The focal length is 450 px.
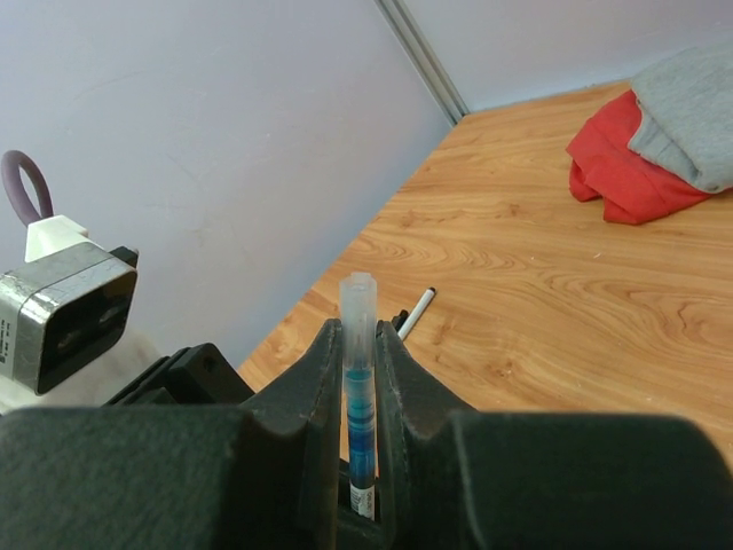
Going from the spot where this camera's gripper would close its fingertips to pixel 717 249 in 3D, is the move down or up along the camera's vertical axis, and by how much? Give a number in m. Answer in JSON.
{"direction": "up", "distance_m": 0.037}

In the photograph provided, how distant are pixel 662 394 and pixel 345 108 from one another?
2.138 feet

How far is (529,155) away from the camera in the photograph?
1.933 feet

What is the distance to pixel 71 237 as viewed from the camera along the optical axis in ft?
0.58

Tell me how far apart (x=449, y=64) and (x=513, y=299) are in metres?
0.56

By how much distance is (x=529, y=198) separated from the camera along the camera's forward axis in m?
0.52

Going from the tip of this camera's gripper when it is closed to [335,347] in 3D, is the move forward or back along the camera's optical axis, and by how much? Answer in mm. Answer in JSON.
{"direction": "back", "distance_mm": 31}

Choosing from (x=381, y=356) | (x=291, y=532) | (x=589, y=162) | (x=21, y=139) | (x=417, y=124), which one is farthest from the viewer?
(x=417, y=124)

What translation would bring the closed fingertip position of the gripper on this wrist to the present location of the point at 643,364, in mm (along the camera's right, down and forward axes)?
(199, 44, 155)

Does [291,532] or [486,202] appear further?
[486,202]

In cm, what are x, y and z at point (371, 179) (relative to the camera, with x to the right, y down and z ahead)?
(1.5, -17.0, 82.0)

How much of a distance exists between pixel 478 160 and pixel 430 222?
132 mm

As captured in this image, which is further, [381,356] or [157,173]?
[157,173]

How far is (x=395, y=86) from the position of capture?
0.82 metres

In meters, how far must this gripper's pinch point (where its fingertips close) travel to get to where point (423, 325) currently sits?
0.34

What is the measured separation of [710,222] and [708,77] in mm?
150

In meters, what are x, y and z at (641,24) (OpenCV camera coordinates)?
(0.340, -0.302, 0.538)

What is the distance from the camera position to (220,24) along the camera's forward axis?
0.66 metres

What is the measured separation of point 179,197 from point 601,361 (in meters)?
0.59

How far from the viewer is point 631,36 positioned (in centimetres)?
55.7

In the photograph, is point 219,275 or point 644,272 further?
point 219,275

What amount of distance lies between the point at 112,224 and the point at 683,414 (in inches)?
26.60

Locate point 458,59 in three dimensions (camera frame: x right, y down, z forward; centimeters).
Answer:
(16.8, -37.6, 78.2)

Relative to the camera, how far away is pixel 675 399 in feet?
0.91

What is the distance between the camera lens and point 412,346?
1.537ft

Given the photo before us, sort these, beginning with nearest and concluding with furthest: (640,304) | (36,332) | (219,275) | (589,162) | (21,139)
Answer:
(36,332), (640,304), (589,162), (21,139), (219,275)

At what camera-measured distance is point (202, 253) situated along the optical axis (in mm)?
694
